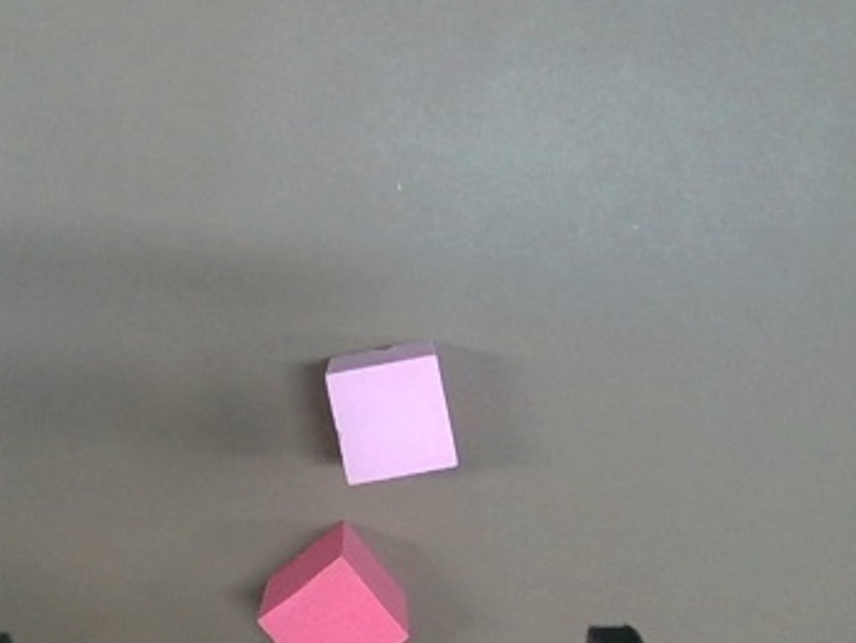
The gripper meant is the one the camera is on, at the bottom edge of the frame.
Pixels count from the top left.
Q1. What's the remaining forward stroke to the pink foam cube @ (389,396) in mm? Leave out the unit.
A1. 342

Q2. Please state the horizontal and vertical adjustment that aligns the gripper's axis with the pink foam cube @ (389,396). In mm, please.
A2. 25 right, then 36 down

